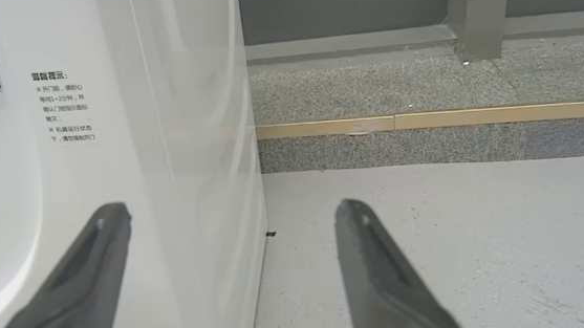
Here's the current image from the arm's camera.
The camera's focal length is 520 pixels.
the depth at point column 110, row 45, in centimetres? 29.0 cm.
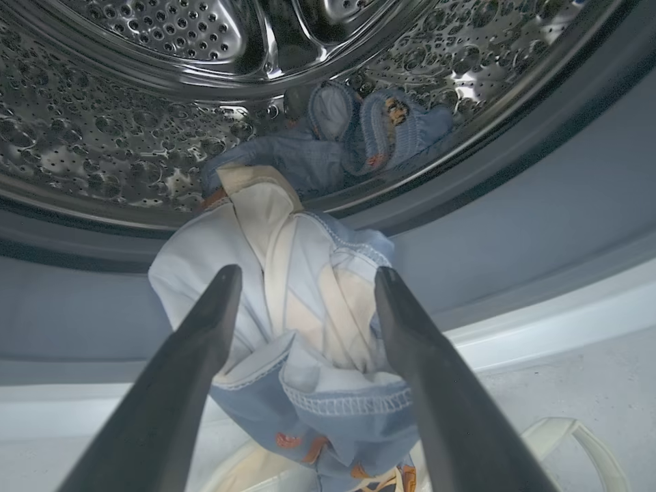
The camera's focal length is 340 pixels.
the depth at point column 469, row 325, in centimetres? 16.2 cm.
